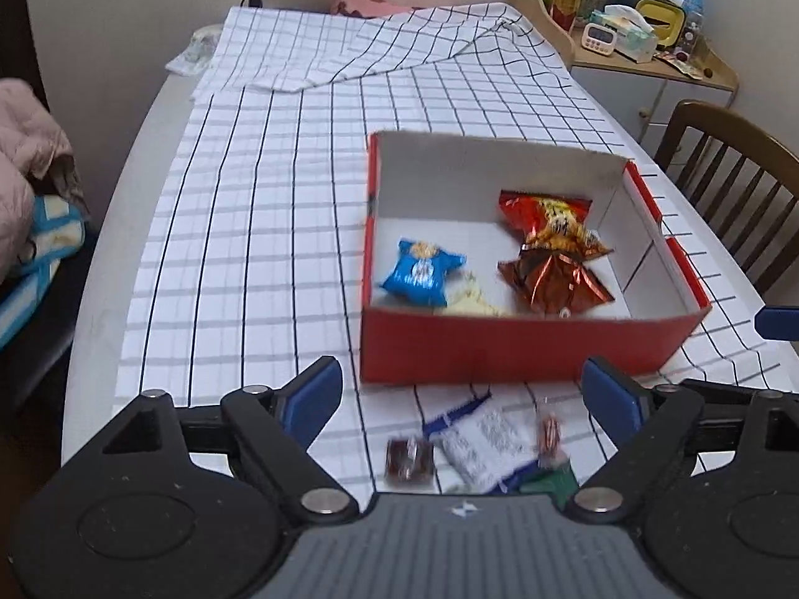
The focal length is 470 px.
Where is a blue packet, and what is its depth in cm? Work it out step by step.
Pixel: (423, 271)
Edges: (395, 262), (446, 284)
Span in the image = √((446 − 395)² + (284 − 262)²) = 56 px
Physical span ≈ 5.1 cm
Distance from the camera = focal length × physical span / span in the image = 470 × 5.1 / 56 = 42.8 cm
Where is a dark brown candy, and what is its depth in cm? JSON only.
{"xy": [408, 458], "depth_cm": 31.0}
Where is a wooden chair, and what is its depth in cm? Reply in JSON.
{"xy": [753, 185], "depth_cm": 96.4}
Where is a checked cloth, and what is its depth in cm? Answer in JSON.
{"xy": [268, 185], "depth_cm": 51.5}
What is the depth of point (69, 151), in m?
0.740
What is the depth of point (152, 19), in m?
0.823
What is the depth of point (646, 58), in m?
1.029
